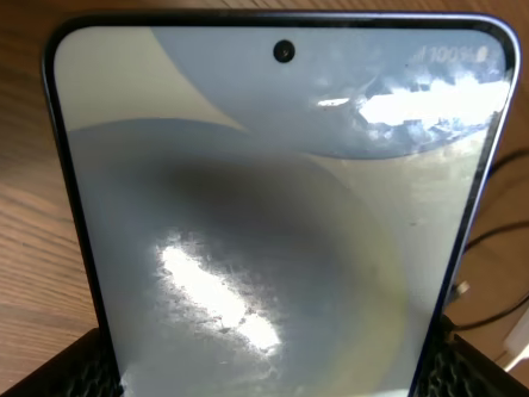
**Question:** What's the spacing between the jaw tips and the phone located at (277, 136)? Tell me briefly.
**Answer:** About 2.2 inches straight-line.

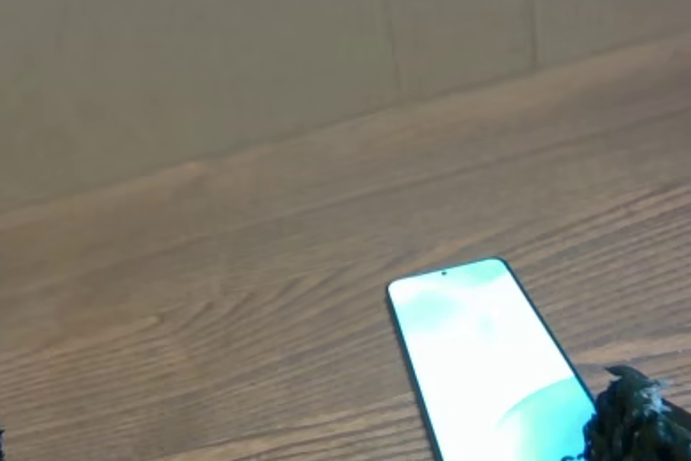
**Question:** What's the spacing between the jaw tips and the phone located at (504, 397)? Tell me briefly.
**Answer:** About 8.5 inches straight-line.

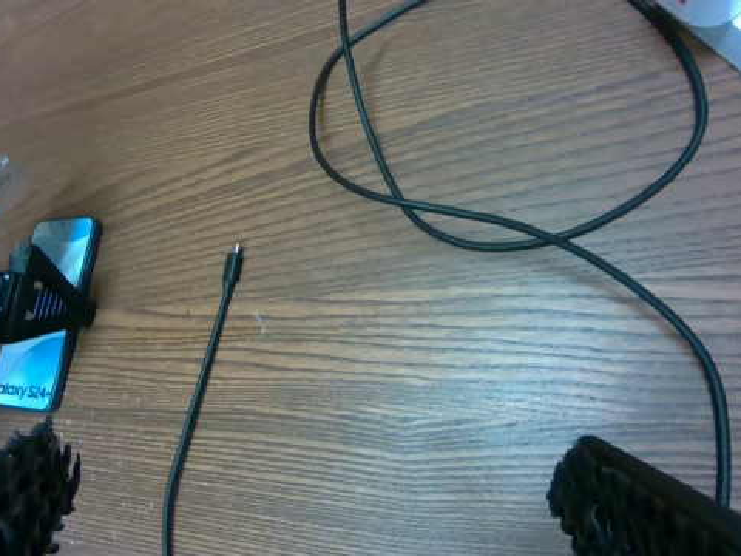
**Question:** What's the spacing between the jaw tips and the phone located at (33, 360)? Tell me briefly.
**Answer:** About 14.7 inches straight-line.

